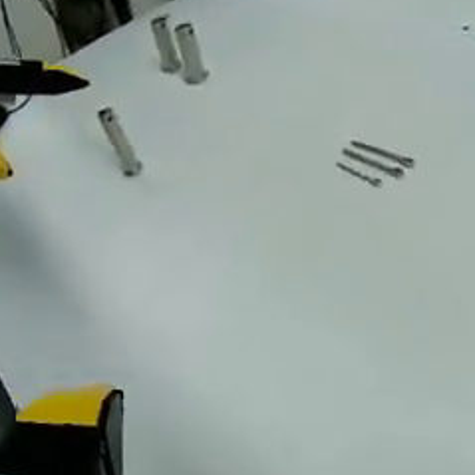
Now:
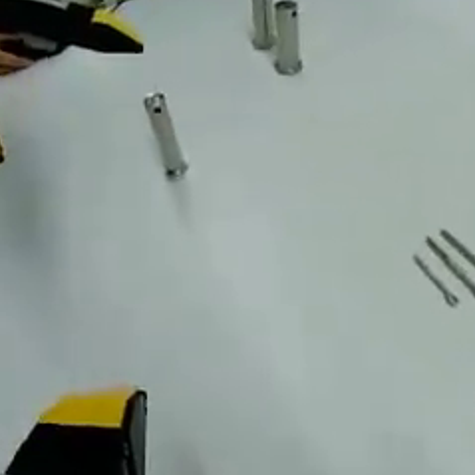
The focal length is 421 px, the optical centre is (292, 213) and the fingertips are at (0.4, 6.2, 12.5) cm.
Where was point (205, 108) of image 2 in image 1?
[142, 121]
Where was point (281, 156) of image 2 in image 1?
[210, 136]
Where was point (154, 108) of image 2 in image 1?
[106, 118]
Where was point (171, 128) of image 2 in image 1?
[122, 134]
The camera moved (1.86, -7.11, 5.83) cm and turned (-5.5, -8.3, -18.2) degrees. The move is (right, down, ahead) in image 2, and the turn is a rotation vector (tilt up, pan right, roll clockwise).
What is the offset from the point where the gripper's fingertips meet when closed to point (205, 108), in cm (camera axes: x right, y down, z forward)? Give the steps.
Match in image 1: (142, 121)
Lens distortion: too large to triangulate
Depth by eye ~ 33.0 cm
Right of the camera ~ -7.1 cm
Down from the camera ~ -8.5 cm
From the fingertips = (right, down, depth) - fingertips = (-7.1, -8.5, 33.0) - (0.4, 6.2, 12.5) = (-7.5, -14.7, 20.5) cm
Is that point where the fingertips would close? no
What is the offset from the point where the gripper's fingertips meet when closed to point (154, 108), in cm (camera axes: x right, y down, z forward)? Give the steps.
Match in image 1: (106, 118)
Lens distortion: too large to triangulate
Depth by eye ~ 23.9 cm
Right of the camera ~ -8.4 cm
Down from the camera ~ -6.3 cm
From the fingertips = (right, down, depth) - fingertips = (-8.4, -6.3, 23.9) - (0.4, 6.2, 12.5) = (-8.8, -12.5, 11.4) cm
Is that point where the fingertips would close? no
